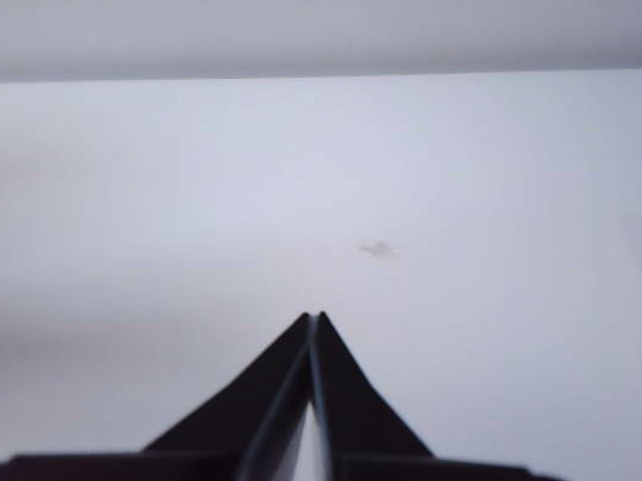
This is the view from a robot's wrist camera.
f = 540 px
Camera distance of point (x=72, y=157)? Its depth is about 17.4 inches.
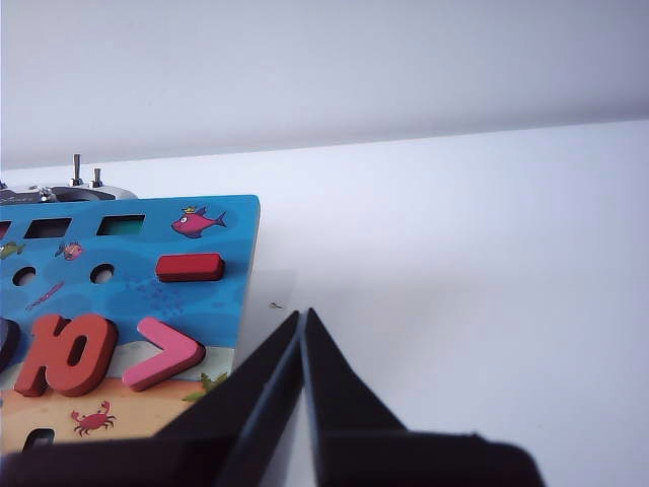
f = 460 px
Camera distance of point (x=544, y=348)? Its depth is about 10.0 inches.
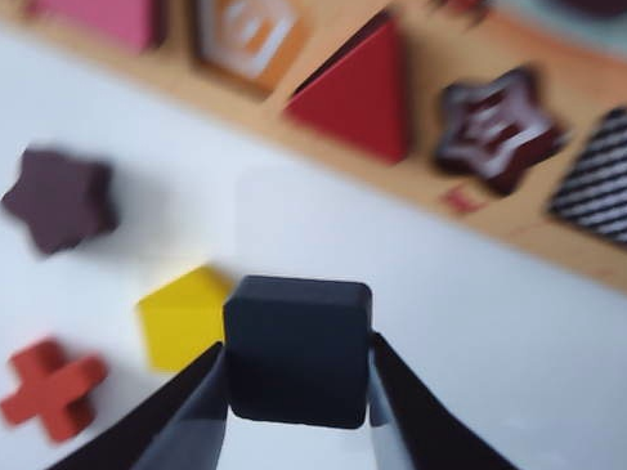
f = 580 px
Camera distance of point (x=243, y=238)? Its depth is about 7.6 inches.
